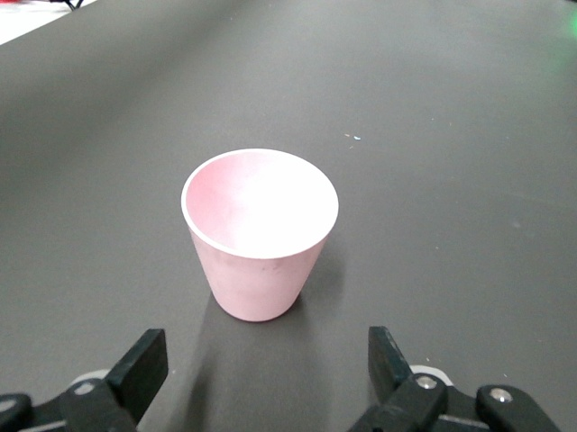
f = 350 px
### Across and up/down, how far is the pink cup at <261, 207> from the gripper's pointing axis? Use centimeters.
left 0.8, then up 6.5

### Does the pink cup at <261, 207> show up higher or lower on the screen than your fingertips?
Higher.

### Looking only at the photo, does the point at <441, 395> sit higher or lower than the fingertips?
Lower.

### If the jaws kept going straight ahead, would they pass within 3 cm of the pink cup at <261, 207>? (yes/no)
No.

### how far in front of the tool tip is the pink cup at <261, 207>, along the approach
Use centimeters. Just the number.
5.7

